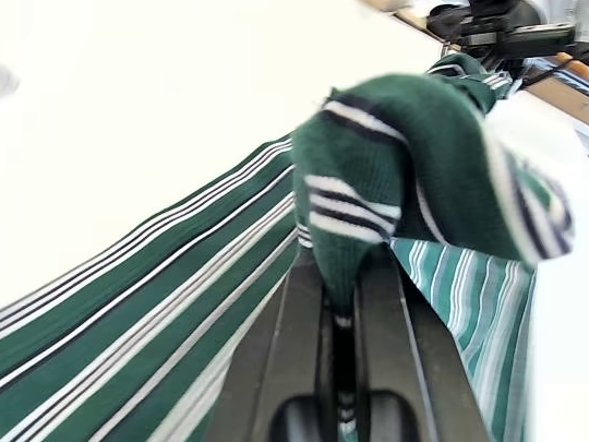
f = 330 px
[INFO] pixel column 145, row 206 depth value: 19.8cm
[INFO] pixel column 351, row 166 camera range: 6.7cm
[INFO] sensor-to-pixel column 181, row 259 distance: 17.9cm
[INFO] nearer to lens (pixel column 508, row 297 / pixel column 122, row 343): Pixel column 122, row 343
[INFO] depth difference (pixel column 43, row 162 farther than pixel column 472, row 221): 13.4cm
[INFO] range pixel column 145, row 206 to pixel column 472, row 221: 18.0cm
